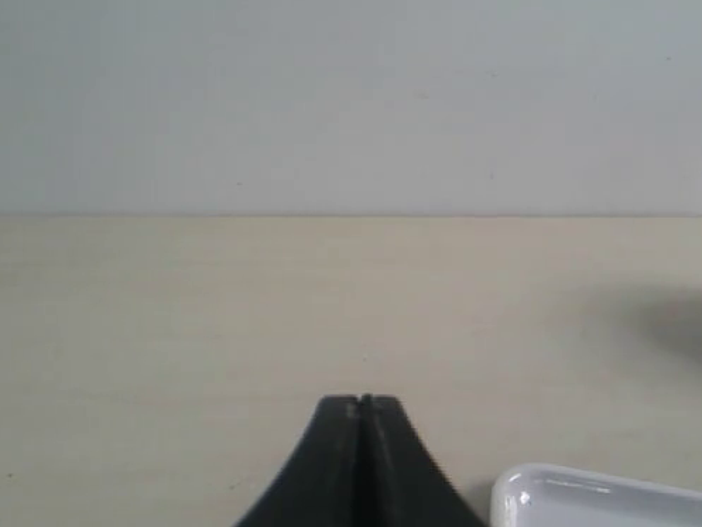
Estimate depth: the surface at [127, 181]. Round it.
66 centimeters

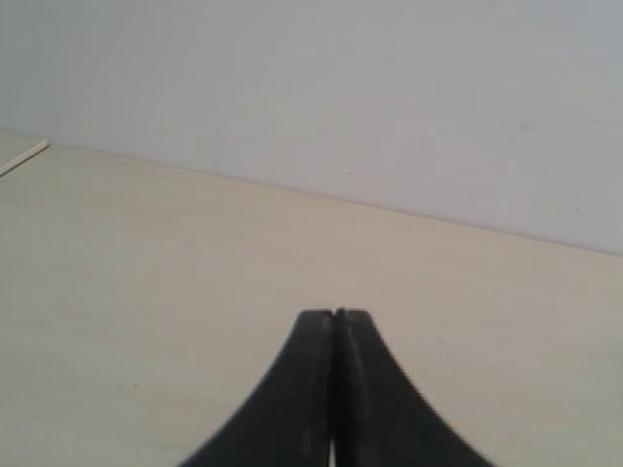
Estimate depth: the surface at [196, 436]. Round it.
38 centimeters

